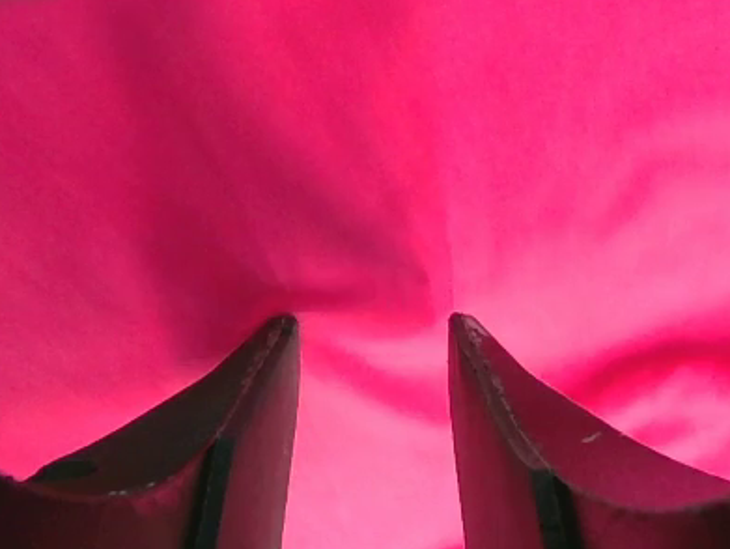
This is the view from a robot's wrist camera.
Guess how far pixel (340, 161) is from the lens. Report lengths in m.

0.126

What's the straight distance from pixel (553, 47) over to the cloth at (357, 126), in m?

0.036

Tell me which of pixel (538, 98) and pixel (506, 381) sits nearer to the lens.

pixel (506, 381)

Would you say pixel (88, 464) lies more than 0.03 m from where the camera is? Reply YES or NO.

YES

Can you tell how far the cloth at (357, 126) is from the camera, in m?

0.122

